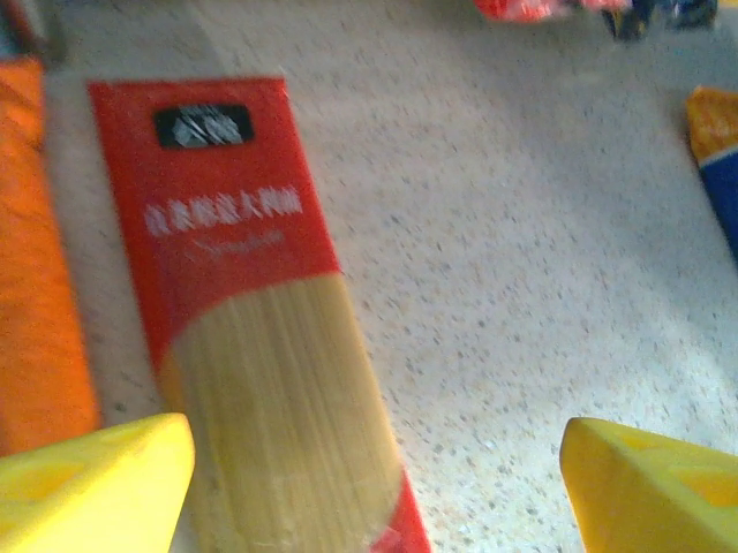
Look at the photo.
[INFO] the long red spaghetti pack seen at column 260, row 334 distance from lens: 175 mm
[INFO] line length the long red spaghetti pack seen at column 260, row 334 to the point at column 257, row 362: 11 mm
[INFO] the point at column 217, row 205 depth value: 182 mm
